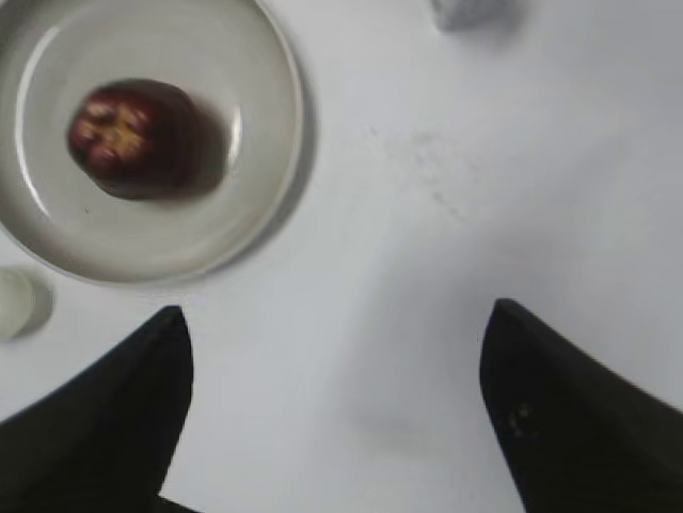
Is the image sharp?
No, the image is rather soft and blurry.
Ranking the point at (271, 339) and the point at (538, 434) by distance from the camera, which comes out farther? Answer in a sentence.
For the point at (271, 339) versus the point at (538, 434), the deeper object is the point at (271, 339).
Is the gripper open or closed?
The gripper is open, with a wide gap between its two dark fingers.
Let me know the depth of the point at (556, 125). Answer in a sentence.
Relative to the camera, the point at (556, 125) sits at a depth of 12.2 inches.
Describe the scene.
A dark reddish-brown, rounded object with a lobed end sits on a pale round plate at the upper left of a white surface. A small pale object is at the left edge, and a greyish object is partly visible at the top. Two dark gripper fingers reach in from the bottom corners.
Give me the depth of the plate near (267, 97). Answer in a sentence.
In this image, the depth of the plate near (267, 97) is roughly 12.9 inches.
